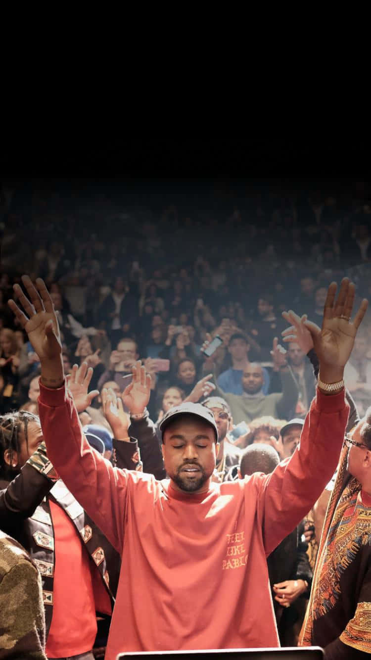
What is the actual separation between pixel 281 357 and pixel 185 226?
0.89 meters

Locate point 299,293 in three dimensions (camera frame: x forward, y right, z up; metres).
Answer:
(3.39, 0.61, 0.20)

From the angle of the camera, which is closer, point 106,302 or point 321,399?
point 321,399

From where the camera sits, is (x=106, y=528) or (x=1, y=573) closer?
(x=1, y=573)

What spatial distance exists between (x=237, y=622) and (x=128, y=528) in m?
0.57

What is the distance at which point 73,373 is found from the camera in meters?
3.20

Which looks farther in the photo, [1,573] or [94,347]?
[94,347]

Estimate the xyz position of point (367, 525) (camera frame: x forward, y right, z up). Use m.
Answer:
(2.96, 0.85, -0.91)

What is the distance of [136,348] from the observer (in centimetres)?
334

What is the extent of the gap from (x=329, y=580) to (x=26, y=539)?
4.72ft

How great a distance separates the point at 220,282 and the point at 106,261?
2.06ft

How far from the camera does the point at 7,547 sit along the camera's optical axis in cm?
231

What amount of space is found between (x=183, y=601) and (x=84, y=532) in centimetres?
70

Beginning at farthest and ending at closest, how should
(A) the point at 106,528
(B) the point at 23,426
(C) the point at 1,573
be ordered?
(B) the point at 23,426, (A) the point at 106,528, (C) the point at 1,573

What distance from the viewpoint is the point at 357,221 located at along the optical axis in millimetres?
3475

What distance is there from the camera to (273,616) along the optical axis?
2.51 meters

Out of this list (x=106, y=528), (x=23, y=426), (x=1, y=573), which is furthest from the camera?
(x=23, y=426)

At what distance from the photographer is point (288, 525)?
264 centimetres

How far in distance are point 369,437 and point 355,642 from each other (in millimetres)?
931

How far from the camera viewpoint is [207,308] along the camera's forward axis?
3.39m

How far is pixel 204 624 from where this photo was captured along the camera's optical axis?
8.09ft

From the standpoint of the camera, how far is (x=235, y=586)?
254 cm

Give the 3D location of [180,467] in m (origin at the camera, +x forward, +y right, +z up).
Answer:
(2.66, -0.02, -0.58)
